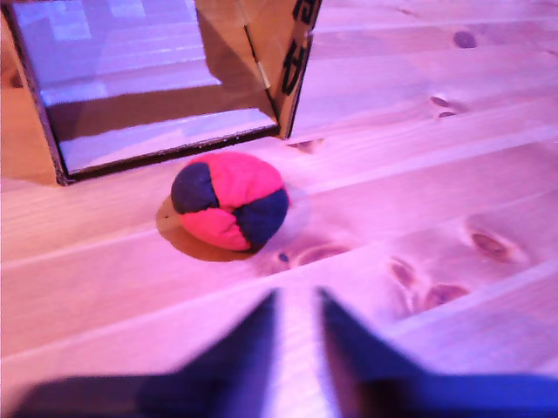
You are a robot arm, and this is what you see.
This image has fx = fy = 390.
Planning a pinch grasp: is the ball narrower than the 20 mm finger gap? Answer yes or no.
no
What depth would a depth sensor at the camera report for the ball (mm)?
roughly 188 mm
